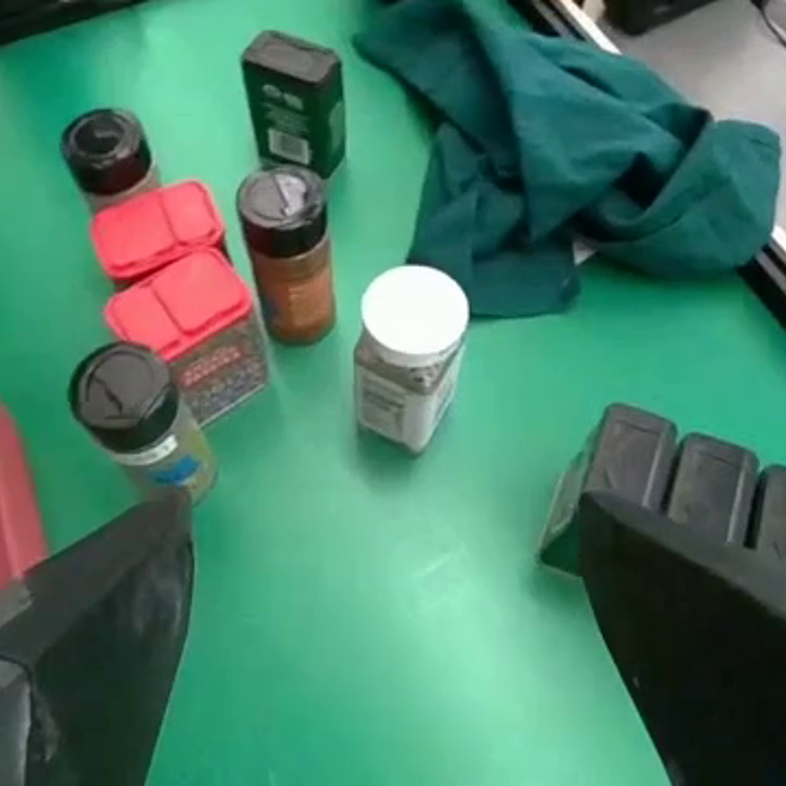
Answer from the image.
From the camera's view, which side of the dark-lidded jar seen at (132, 413), left or right, is farther from the gripper?
Answer:
left
Interpolating halfway from the dark-lidded jar seen at (132, 413) toward the brown jar seen at (282, 206), is the new point to the left or right of where you started?
Answer:
right
